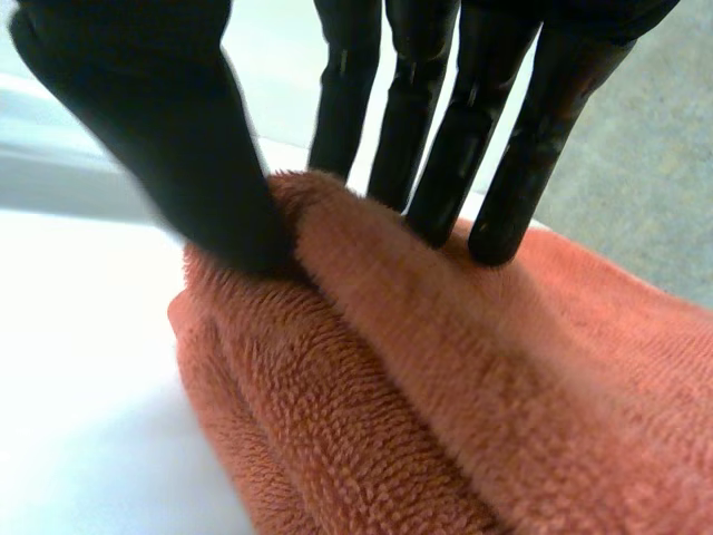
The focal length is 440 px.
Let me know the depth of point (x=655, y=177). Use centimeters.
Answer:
Looks like 58 cm.
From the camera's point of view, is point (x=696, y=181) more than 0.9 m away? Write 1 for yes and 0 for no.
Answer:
0
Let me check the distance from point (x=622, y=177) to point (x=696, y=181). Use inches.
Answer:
Roughly 4 in in a straight line.
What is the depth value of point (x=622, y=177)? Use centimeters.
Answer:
Close to 62 cm.
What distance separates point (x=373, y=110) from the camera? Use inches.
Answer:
Somewhere near 24 in.
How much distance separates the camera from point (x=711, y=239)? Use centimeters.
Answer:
Estimated at 52 cm.
